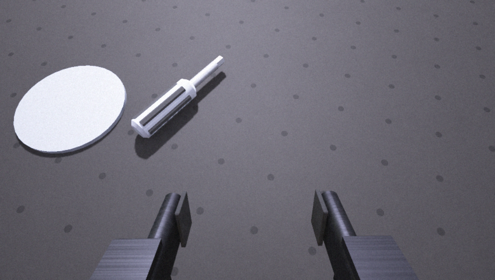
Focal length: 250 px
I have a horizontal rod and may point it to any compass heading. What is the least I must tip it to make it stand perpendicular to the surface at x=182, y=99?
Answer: 37°
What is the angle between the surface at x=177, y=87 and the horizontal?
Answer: 7°
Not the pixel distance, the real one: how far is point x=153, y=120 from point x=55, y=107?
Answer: 104 mm
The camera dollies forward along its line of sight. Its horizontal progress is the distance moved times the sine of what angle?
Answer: 29°
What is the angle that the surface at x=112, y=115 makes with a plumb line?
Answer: 90°
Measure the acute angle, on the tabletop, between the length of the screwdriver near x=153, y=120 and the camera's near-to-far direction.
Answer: 38°
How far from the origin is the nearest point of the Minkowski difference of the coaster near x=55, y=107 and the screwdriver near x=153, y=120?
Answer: 22 mm
